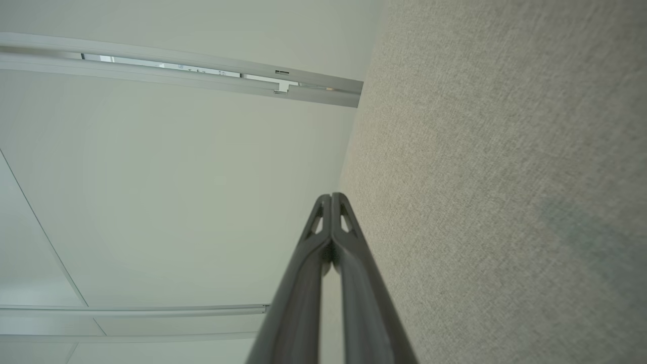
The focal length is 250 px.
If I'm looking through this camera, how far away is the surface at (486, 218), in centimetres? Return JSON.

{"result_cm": 14.1}

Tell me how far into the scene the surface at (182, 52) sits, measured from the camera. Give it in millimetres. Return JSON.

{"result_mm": 572}

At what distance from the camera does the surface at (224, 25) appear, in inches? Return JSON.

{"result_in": 22.1}

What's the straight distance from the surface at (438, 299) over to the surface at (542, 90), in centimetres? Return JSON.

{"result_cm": 14.3}

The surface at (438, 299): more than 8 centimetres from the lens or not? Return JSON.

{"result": true}

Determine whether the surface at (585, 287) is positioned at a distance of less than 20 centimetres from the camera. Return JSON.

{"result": true}

